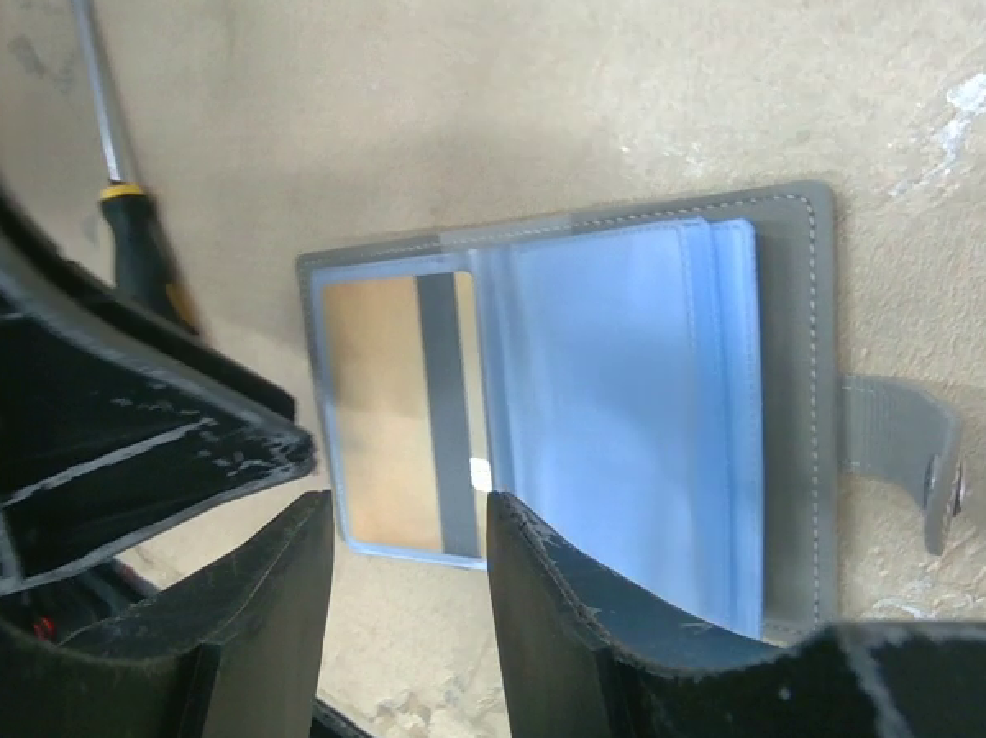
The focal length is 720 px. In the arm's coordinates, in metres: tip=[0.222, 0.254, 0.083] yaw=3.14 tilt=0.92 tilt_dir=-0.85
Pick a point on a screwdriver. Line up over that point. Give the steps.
Screwdriver: at (148, 281)
Where the gripper would land: (550, 457)
Offset right in the image ≈ -0.181 m
Offset up in the image ≈ 0.044 m
Image right, in the arm's axes = (cos(yaw), sin(yaw)) = (cos(3.14), sin(3.14)) = (-1.000, 0.002)
Image up, in the arm's axes = (-sin(yaw), cos(yaw)) = (-0.002, -1.000)
Move = offset right × image right + offset up × image up = -0.181 × (-1.000, 0.002) + 0.044 × (-0.002, -1.000) = (0.181, -0.044) m
New position = tip + move = (0.222, 0.254) + (0.181, -0.044) = (0.403, 0.210) m
Distance to move = √(0.181² + (-0.044)²) = 0.186 m
Lined up already (within 0.02 m)? 0.186 ≥ 0.02, so no
